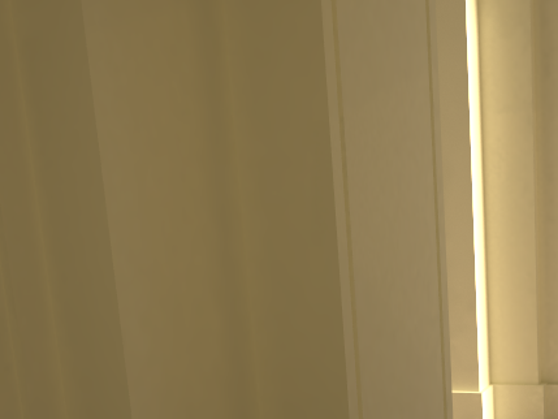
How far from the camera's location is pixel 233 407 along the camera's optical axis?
498cm

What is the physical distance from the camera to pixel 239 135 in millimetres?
5109

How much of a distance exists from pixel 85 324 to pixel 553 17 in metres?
5.68

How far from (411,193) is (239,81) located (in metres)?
1.14

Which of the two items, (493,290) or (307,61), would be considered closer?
(307,61)

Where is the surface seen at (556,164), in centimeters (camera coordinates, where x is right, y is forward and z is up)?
(215, 899, 35)

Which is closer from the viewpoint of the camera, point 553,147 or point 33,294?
point 33,294

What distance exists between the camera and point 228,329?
4972mm

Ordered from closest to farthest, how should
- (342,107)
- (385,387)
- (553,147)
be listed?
(342,107), (385,387), (553,147)

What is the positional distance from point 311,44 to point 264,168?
0.55 m

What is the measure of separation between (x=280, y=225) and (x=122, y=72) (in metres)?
1.03

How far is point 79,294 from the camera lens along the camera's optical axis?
4339 mm

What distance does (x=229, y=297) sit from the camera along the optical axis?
5.00m

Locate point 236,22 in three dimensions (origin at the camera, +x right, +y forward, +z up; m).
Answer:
(-0.17, 5.07, 0.76)

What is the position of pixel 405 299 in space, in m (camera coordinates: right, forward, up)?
(0.62, 5.63, -0.44)

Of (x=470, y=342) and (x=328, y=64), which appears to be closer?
(x=328, y=64)

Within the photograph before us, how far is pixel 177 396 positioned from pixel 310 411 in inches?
29.5

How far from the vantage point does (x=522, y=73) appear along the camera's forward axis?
29.4 ft

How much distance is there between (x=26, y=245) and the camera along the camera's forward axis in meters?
4.31

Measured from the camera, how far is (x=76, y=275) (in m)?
4.34

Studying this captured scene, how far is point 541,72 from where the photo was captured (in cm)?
900

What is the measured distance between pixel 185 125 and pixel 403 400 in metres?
1.79

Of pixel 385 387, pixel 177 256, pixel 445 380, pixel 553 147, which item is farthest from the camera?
pixel 553 147
